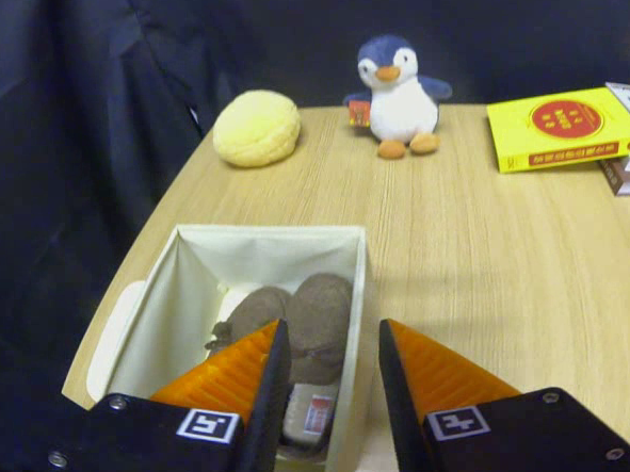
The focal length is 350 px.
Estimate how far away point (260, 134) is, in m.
0.57
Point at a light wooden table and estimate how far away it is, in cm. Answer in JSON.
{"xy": [545, 267], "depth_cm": 38.3}
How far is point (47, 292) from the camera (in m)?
0.62
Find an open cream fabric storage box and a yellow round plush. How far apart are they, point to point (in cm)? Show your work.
Open cream fabric storage box: pixel (172, 300), depth ≈ 29.4 cm
Yellow round plush: pixel (257, 127), depth ≈ 57.0 cm
Offset across the image ≈ 24.1 cm
Depth offset = 57.0 - 29.4 = 27.6 cm
Straight-line distance = √(offset across the image² + depth offset²) = √(24.1² + 27.6²) = 36.6 cm
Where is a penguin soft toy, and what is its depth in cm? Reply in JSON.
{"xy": [397, 97], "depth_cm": 55.4}
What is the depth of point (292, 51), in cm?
81.0
